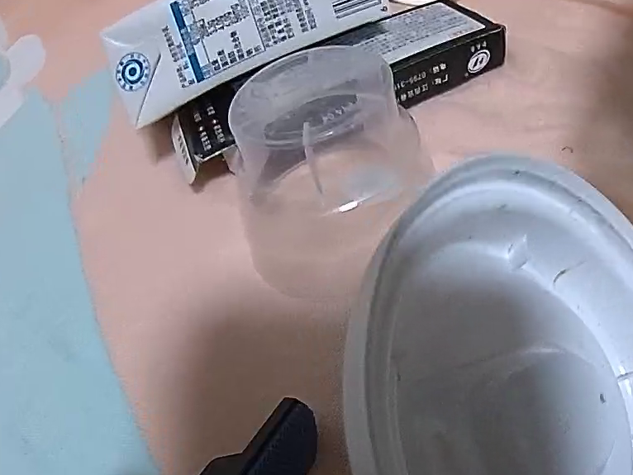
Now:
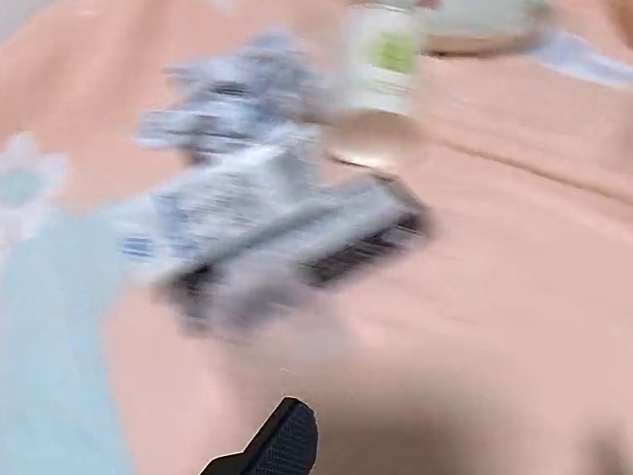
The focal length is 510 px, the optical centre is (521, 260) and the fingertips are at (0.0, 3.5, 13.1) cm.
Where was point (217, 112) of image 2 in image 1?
out of view
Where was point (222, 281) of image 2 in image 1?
[250, 105]
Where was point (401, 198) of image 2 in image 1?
[469, 16]
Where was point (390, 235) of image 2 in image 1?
[464, 55]
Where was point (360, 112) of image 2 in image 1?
out of view
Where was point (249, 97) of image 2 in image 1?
out of view
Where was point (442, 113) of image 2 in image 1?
out of view
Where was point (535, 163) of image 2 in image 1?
[611, 4]
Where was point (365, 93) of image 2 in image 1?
out of view
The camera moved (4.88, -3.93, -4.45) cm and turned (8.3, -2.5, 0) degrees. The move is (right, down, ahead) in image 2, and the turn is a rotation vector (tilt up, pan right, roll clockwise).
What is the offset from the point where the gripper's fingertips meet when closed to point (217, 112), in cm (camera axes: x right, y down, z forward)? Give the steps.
Same point in image 1: out of view, so can't triangulate
Depth by eye ≈ 23.1 cm
Right of the camera ≈ -16.4 cm
Down from the camera ≈ -7.9 cm
Offset = (right, down, depth) − fingertips = (-16.4, -7.9, 23.1) − (0.0, 3.5, 13.1) = (-16.4, -11.4, 10.0) cm
Is that point where the fingertips would close? no
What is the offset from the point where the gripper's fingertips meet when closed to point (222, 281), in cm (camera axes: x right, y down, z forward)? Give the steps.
Same point in image 1: (250, 105)
Lens distortion: too large to triangulate
Depth by eye ≈ 21.0 cm
Right of the camera ≈ -14.0 cm
Down from the camera ≈ 1.0 cm
Offset = (right, down, depth) − fingertips = (-14.0, 1.0, 21.0) − (0.0, 3.5, 13.1) = (-14.0, -2.5, 7.9) cm
Is that point where the fingertips would close? no
